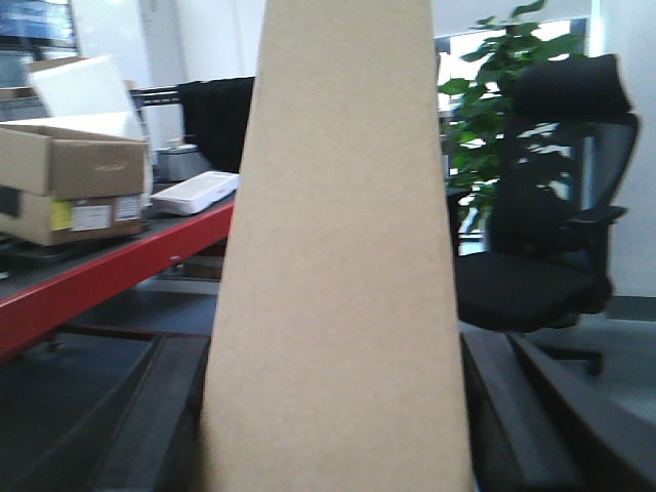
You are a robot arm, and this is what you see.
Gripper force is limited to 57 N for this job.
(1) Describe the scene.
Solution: A tan, smooth-looking object fills the middle of the view, close to the camera. Behind it on the left, cardboard boxes and a white item sit on a red-edged surface. On the right are a black office chair and a leafy green plant.
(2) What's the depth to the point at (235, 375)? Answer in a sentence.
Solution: The distance from the camera to the point at (235, 375) comes out to 0.089 meters.
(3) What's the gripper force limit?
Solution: 57 N
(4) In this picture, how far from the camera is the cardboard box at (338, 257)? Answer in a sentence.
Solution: Looking through the camera, the cardboard box at (338, 257) is about 0.095 meters away.
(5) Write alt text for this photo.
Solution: A large tan object close to the camera blocks the middle of a room with boxes, an office chair and a plant.
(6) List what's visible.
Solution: Tan object, cardboard boxes, white item, red-edged surface, black cloth, office chair, plant
